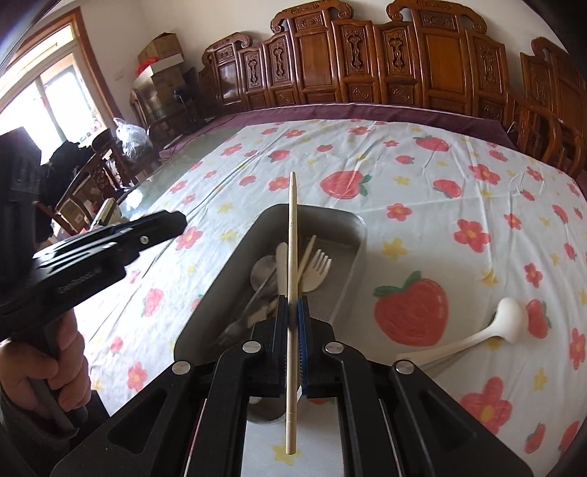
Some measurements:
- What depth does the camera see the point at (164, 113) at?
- 1350 millimeters.
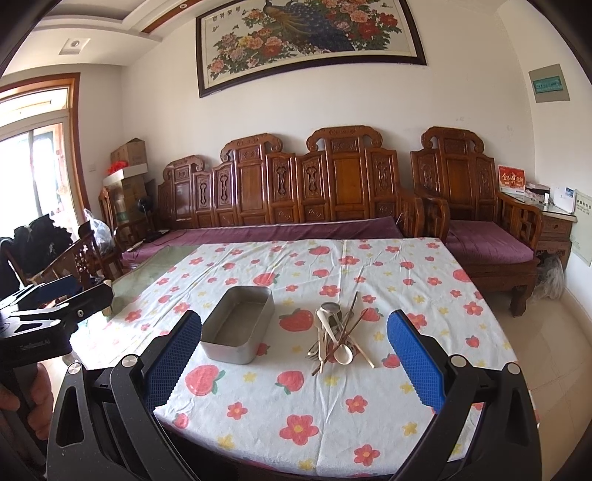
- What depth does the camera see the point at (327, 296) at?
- 586 millimeters.
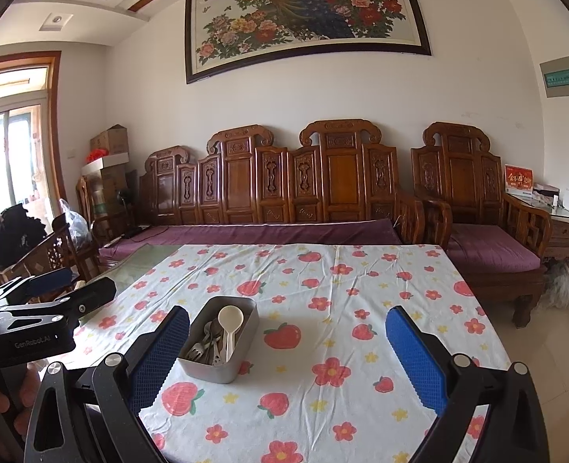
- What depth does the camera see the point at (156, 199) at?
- 1905 millimeters.
